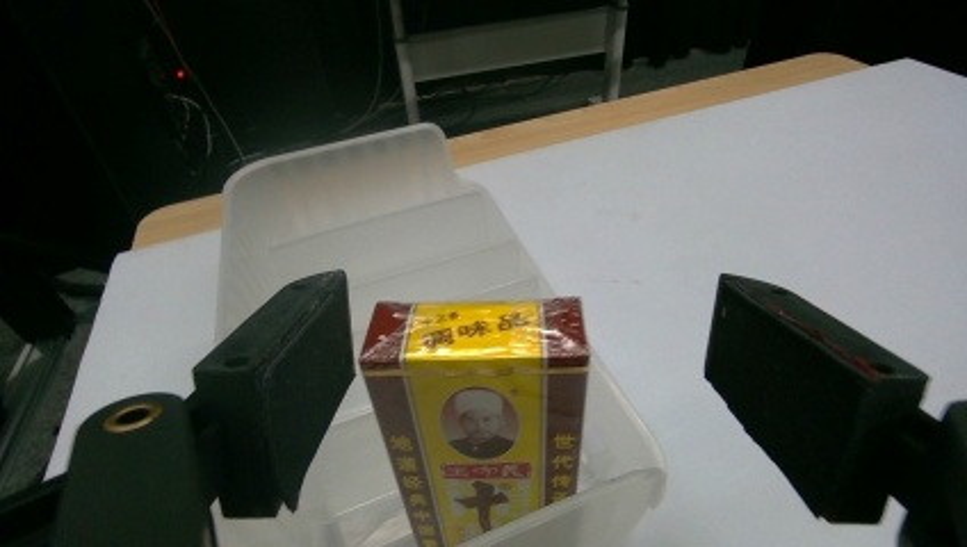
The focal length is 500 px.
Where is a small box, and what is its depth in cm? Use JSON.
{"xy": [475, 365], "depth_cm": 12.7}
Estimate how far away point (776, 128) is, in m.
0.444
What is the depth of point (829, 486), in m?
0.070
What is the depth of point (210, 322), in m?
0.315
